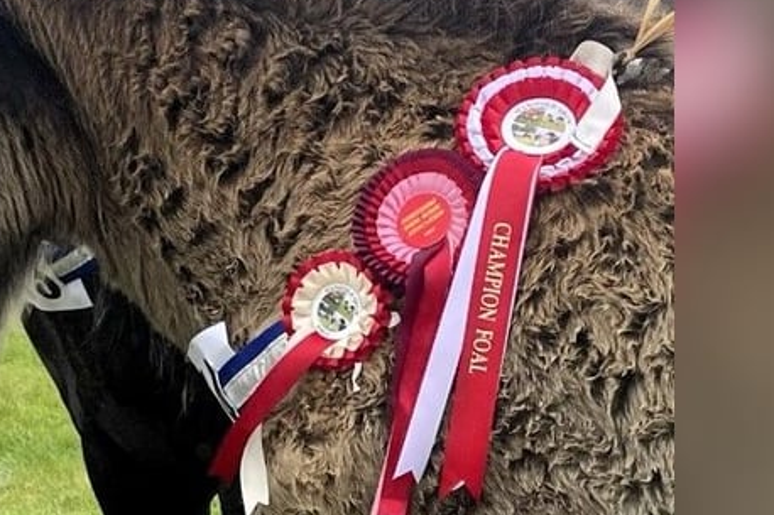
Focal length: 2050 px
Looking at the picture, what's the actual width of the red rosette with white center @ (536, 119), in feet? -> Around 0.4 feet.
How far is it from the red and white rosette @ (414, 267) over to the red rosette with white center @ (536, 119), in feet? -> Around 0.5 feet.
